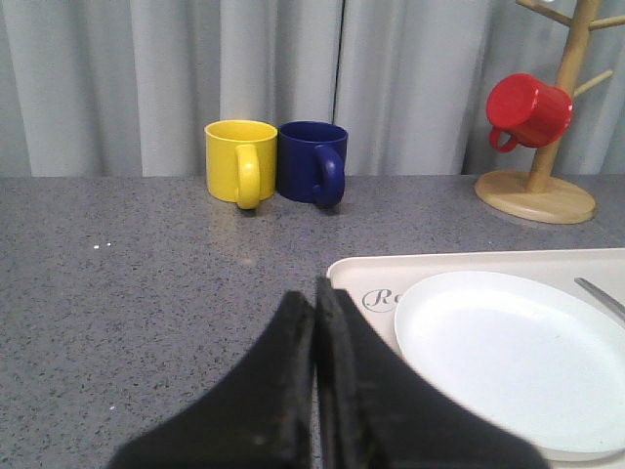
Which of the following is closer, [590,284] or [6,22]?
[590,284]

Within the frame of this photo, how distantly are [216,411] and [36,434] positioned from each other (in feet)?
0.949

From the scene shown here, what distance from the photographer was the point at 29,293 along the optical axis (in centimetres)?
40.8

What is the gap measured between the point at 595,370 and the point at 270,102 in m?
0.478

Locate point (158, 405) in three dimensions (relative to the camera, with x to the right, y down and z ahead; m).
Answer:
(-0.100, 0.125, 0.311)

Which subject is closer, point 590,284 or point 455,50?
point 590,284

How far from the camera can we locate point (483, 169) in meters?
0.741

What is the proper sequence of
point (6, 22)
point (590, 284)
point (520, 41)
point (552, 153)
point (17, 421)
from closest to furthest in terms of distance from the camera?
point (17, 421) → point (590, 284) → point (6, 22) → point (552, 153) → point (520, 41)

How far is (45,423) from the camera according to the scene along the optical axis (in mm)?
296

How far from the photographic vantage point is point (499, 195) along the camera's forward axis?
0.629m

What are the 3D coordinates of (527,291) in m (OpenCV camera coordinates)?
(0.188, 0.069, 0.424)

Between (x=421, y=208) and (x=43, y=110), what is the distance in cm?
48.3

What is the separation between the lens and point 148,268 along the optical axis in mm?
453

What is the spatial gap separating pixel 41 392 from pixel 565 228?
556 millimetres

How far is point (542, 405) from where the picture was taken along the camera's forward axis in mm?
330

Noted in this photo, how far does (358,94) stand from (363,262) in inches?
10.50

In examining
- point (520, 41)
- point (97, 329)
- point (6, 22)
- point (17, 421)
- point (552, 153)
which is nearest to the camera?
point (17, 421)

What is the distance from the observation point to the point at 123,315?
39.0 cm

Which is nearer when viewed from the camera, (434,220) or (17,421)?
(17,421)

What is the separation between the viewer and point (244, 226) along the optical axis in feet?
1.761

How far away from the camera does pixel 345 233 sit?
53.7cm

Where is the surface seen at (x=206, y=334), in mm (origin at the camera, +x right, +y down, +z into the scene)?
(-83, 95, 374)

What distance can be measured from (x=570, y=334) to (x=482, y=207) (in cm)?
25.0
